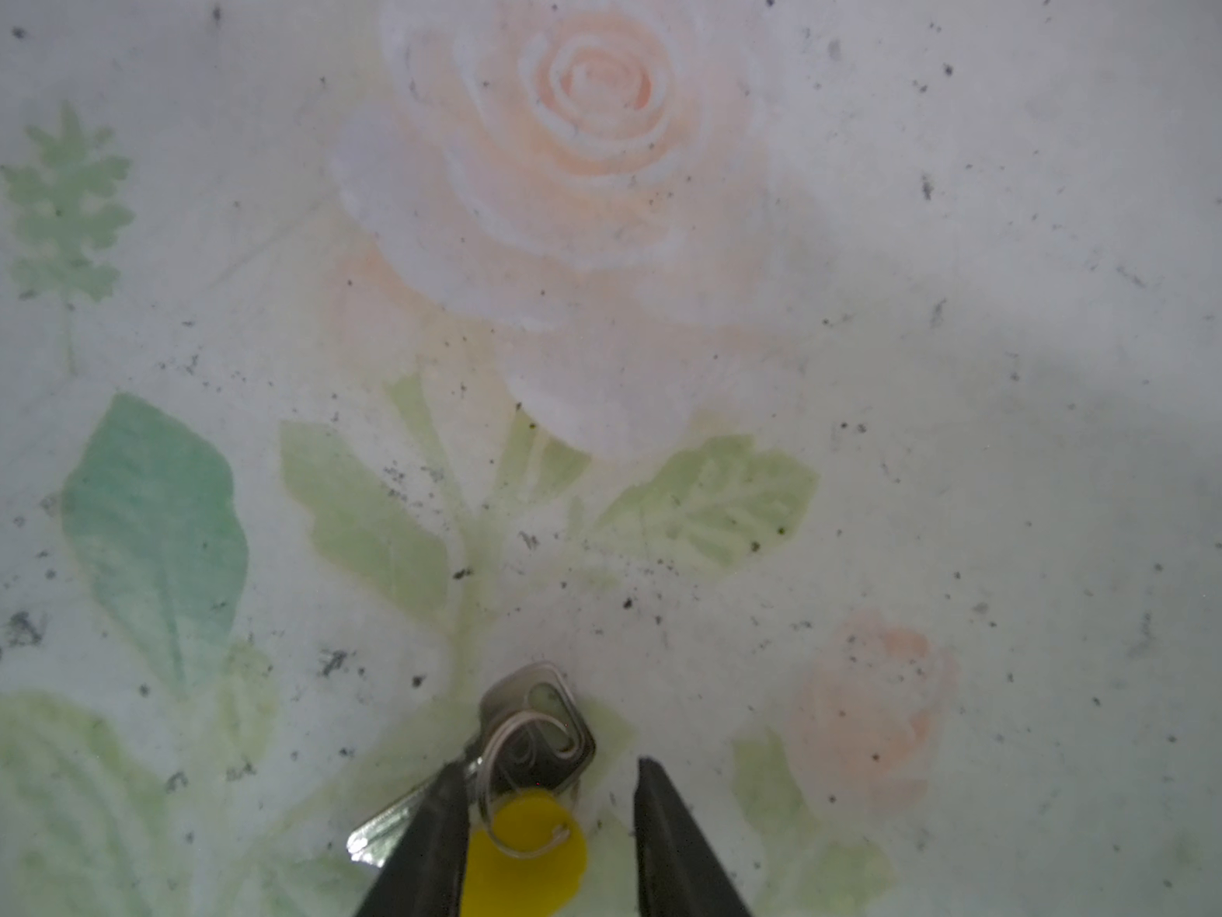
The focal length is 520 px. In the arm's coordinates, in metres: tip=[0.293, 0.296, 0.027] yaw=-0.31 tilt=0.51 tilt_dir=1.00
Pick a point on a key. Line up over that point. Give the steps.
Key: pixel (542, 755)
Spot straight below the gripper: (533, 752)
Offset right in the picture ≈ 0.002 m
Offset up in the picture ≈ 0.000 m
Picture right, in the arm's axes = (cos(yaw), sin(yaw)) = (cos(-0.31), sin(-0.31)) = (0.952, -0.305)
Picture up, in the arm's axes = (-sin(yaw), cos(yaw)) = (0.305, 0.952)
Move = offset right * picture right + offset up * picture up = 0.002 * (0.952, -0.305) + 0.000 * (0.305, 0.952) = (0.002, -0.001) m
Target = tip + move = (0.293, 0.296) + (0.002, -0.001) = (0.295, 0.295) m
Distance to move = sqrt(0.002^2 + (-0.001)^2) = 0.002 m
Lined up before the move (within 0.02 m)? 0.002 < 0.02, so yes
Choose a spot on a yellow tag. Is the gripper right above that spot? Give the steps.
Yellow tag: pixel (516, 891)
Spot straight below the gripper: (533, 752)
Offset right in the picture ≈ -0.004 m
Offset up in the picture ≈ -0.019 m
Picture right, in the arm's axes = (cos(yaw), sin(yaw)) = (cos(-0.31), sin(-0.31)) = (0.952, -0.305)
Picture up, in the arm's axes = (-sin(yaw), cos(yaw)) = (0.305, 0.952)
Move = offset right * picture right + offset up * picture up = -0.004 * (0.952, -0.305) + (-0.019) * (0.305, 0.952) = (-0.010, -0.017) m
Target = tip + move = (0.293, 0.296) + (-0.010, -0.017) = (0.283, 0.279) m
Distance to move = sqrt((-0.010)^2 + (-0.017)^2) = 0.01972 m
Lined up (within 0.02 m)? 0.01972 < 0.02, so yes
